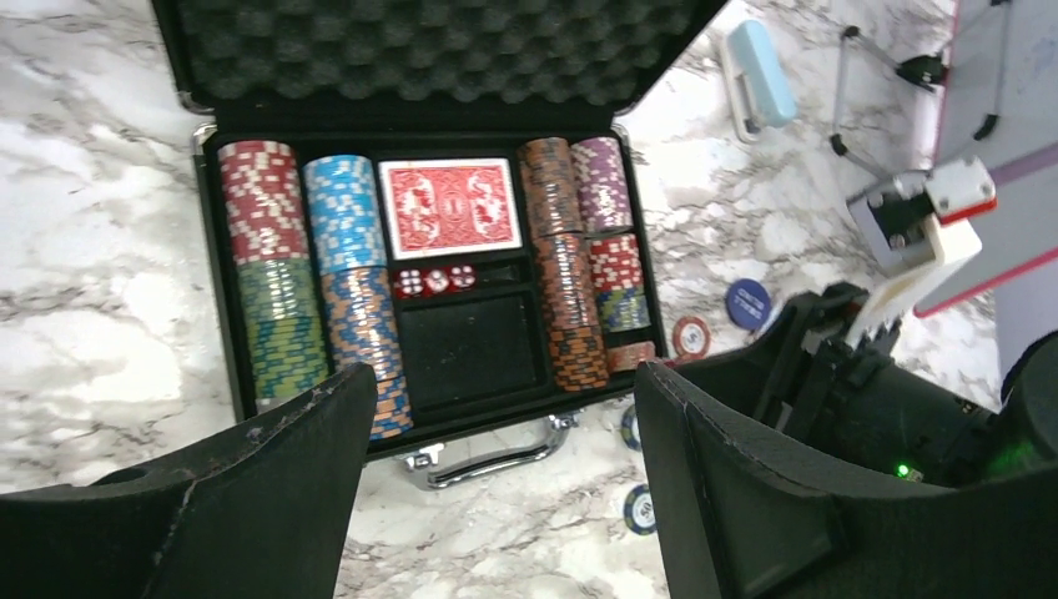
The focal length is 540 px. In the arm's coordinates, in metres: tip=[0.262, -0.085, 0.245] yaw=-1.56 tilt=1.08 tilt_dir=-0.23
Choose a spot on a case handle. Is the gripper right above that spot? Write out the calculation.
Case handle: pixel (494, 462)
Going straight down, the gripper lands at: (372, 384)
Error right in the picture: about 0.084 m
Error up in the picture: about -0.054 m
Picture right, in the arm's axes = (cos(yaw), sin(yaw)) = (cos(-1.56), sin(-1.56)) = (0.011, -1.000)
Picture up, in the arm's axes = (-sin(yaw), cos(yaw)) = (1.000, 0.011)
Move = error right * picture right + error up * picture up = 0.084 * (0.011, -1.000) + (-0.054) * (1.000, 0.011) = (-0.053, -0.085) m
New position = tip + move = (0.262, -0.085) + (-0.053, -0.085) = (0.209, -0.170) m
Distance to move = sqrt((-0.053)^2 + (-0.085)^2) = 0.100 m
Lined up (within 0.02 m)? 0.100 >= 0.02, so no
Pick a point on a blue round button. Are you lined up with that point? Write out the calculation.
Blue round button: pixel (747, 293)
Going straight down, the gripper lands at: (372, 384)
Error right in the picture: about 0.333 m
Error up in the picture: about 0.085 m
Picture right, in the arm's axes = (cos(yaw), sin(yaw)) = (cos(-1.56), sin(-1.56)) = (0.011, -1.000)
Picture up, in the arm's axes = (-sin(yaw), cos(yaw)) = (1.000, 0.011)
Move = error right * picture right + error up * picture up = 0.333 * (0.011, -1.000) + 0.085 * (1.000, 0.011) = (0.089, -0.332) m
New position = tip + move = (0.262, -0.085) + (0.089, -0.332) = (0.351, -0.417) m
Distance to move = sqrt(0.089^2 + (-0.332)^2) = 0.344 m
Lined up (within 0.02 m)? 0.344 >= 0.02, so no
